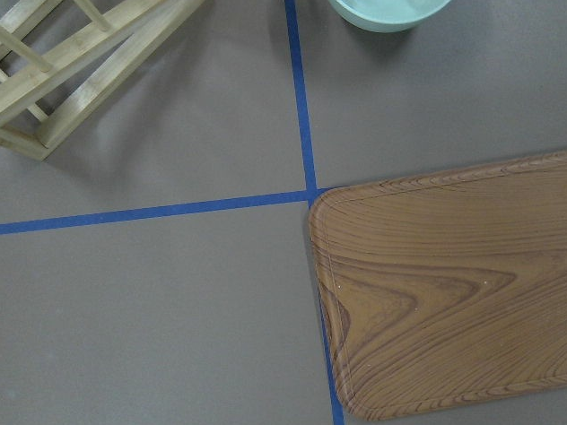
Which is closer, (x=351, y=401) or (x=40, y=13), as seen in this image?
(x=351, y=401)

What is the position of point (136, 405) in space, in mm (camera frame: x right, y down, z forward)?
(-138, 182, 392)

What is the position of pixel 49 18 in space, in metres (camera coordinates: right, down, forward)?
(-0.234, -0.194, 0.418)

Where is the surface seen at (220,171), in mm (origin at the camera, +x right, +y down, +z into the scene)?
(-62, -40, 407)

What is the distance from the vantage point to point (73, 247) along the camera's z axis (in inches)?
15.82

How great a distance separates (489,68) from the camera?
0.411 metres

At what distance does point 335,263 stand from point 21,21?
379 mm

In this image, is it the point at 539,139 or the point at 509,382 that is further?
the point at 539,139

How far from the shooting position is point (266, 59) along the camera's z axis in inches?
16.28

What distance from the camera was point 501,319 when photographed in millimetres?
385

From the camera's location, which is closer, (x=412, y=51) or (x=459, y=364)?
(x=459, y=364)

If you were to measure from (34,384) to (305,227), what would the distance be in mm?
297

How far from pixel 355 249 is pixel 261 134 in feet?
0.472

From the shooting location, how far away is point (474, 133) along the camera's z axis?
0.407 metres

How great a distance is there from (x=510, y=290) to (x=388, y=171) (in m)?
0.157

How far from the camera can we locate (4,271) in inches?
15.77

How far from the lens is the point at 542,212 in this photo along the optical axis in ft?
1.284

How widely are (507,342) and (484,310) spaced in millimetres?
35

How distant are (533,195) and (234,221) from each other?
28.4 cm

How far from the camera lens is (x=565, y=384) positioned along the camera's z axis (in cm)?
38.2

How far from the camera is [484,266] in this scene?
1.272 feet
